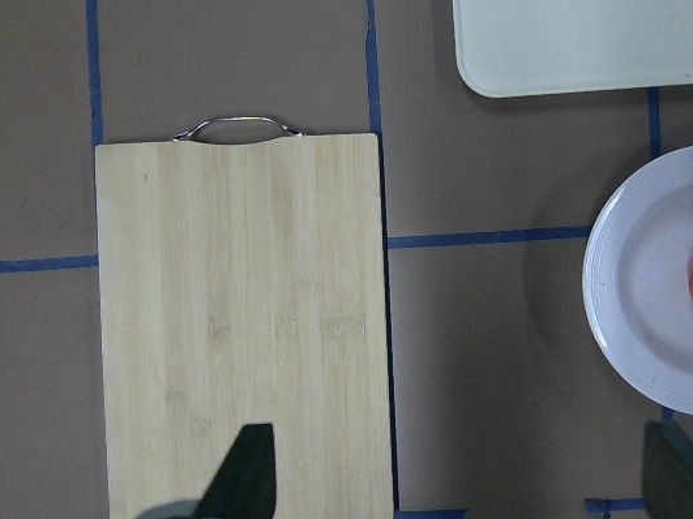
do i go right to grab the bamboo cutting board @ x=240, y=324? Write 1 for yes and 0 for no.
0
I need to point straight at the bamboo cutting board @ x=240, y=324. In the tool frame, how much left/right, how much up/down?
Shift 15.7cm to the left and 7.1cm down.
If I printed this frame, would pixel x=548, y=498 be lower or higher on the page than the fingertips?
Pixel x=548, y=498 is lower in the frame.
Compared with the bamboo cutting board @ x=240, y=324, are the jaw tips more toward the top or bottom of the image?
The jaw tips are nearer the bottom of the image than the bamboo cutting board @ x=240, y=324.
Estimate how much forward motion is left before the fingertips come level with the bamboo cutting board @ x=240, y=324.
35.1cm or so.
